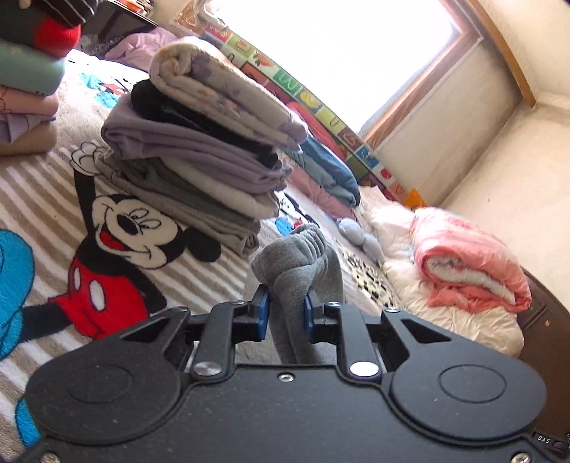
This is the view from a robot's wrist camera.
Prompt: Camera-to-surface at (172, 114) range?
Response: 10.6in

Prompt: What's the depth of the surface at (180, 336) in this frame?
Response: 3.1in

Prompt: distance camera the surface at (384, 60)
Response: 56.3in

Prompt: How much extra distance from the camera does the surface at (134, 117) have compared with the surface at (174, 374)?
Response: 7.2in

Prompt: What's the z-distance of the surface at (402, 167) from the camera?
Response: 65.6in

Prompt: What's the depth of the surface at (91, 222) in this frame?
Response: 7.9in

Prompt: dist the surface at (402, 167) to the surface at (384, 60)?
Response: 29.8in

